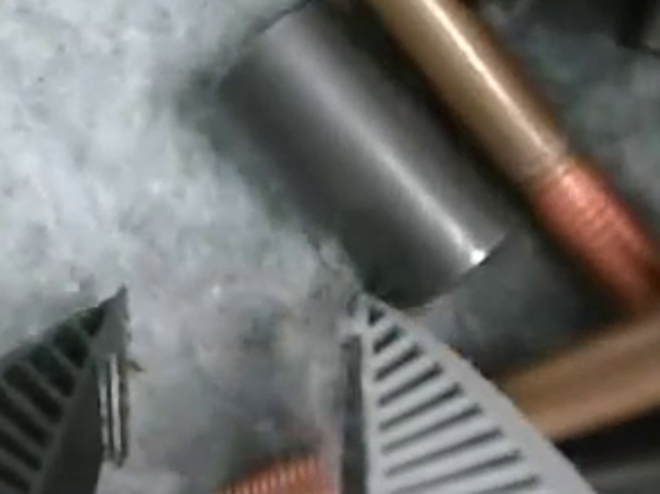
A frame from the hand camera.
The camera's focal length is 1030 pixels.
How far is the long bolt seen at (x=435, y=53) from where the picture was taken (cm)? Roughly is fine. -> 11 cm
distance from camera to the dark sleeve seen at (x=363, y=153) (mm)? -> 114 mm
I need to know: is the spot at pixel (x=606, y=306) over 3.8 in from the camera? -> yep
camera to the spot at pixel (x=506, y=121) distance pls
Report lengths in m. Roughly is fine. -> 0.11 m
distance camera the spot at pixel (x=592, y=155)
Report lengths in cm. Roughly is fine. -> 12 cm
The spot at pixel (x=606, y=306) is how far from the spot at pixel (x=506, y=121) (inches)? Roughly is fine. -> 1 in
